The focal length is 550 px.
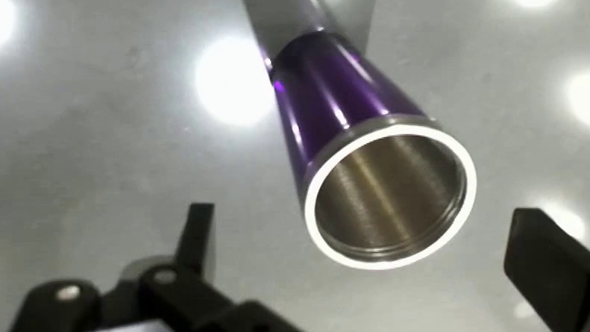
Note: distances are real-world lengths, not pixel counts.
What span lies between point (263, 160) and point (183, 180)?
0.213 feet

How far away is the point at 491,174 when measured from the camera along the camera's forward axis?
1.575 feet

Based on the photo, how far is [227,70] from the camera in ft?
1.258

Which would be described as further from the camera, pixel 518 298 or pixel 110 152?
pixel 518 298

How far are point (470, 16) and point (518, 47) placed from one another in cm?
5.0

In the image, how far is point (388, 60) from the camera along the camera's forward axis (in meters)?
0.403

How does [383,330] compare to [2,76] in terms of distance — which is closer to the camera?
[2,76]

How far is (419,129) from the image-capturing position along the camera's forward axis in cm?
24.7

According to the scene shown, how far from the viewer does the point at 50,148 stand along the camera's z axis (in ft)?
1.271

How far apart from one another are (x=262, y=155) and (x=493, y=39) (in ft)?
0.627

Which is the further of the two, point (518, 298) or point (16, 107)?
point (518, 298)

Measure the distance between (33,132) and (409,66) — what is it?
276 mm

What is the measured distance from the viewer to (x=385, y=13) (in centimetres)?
38.4

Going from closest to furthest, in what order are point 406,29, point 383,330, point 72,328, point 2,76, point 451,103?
point 72,328
point 2,76
point 406,29
point 451,103
point 383,330

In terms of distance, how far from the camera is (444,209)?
0.288m

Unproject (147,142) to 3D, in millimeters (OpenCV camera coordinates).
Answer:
(-110, -18, 400)

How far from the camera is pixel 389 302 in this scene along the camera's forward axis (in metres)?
0.544

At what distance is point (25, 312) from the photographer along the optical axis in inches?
3.85

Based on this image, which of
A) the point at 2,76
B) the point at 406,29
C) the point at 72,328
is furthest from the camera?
the point at 406,29

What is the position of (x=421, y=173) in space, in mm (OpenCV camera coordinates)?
(67, 4, 296)

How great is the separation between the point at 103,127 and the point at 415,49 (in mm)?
232

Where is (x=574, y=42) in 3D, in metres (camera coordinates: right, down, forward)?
(0.209, -0.093, 0.425)

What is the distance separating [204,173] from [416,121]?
216 mm
